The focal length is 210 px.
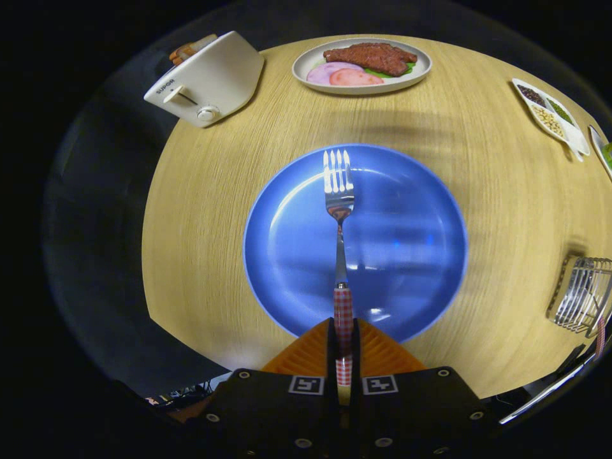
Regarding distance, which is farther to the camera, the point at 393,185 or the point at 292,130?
the point at 292,130

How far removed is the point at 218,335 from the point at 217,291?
9.0 cm

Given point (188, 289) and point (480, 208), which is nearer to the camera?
point (480, 208)

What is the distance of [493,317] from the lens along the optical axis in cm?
13.1

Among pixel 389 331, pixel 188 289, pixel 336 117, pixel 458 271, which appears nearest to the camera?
pixel 458 271

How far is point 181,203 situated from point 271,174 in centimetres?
18.5

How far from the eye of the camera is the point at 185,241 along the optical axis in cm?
29.6

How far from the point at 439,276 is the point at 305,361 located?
138 mm

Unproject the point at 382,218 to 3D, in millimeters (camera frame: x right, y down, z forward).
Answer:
(68, -12, 180)

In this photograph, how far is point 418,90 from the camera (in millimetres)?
180

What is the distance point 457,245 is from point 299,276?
15.1 cm

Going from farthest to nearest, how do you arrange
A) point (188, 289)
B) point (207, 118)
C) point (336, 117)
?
point (188, 289), point (207, 118), point (336, 117)

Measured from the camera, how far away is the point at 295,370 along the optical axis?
7.5 cm

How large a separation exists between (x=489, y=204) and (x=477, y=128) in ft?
0.357

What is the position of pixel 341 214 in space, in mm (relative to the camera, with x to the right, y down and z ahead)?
(27, -13, 156)

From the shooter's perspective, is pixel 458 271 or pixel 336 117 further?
pixel 336 117

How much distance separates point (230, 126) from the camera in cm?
27.9

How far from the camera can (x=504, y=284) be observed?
0.131 meters

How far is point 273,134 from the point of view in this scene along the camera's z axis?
245 mm

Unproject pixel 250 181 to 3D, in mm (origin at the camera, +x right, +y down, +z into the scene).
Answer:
(-71, -68, 250)

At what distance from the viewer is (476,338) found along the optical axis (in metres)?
0.135

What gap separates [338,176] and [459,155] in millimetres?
135

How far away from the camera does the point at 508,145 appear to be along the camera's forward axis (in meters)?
0.133
